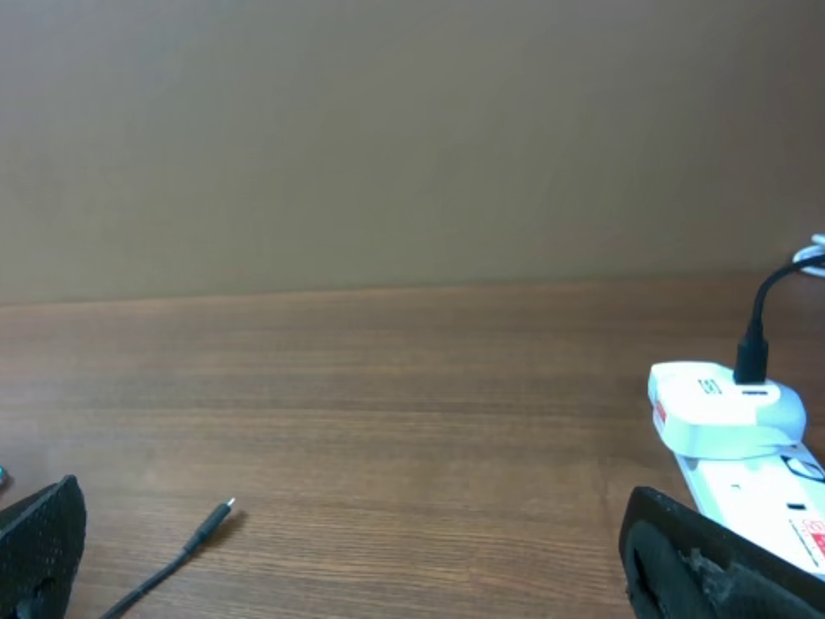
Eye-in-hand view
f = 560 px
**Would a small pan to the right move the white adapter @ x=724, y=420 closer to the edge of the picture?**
no

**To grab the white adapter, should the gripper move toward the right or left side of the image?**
right

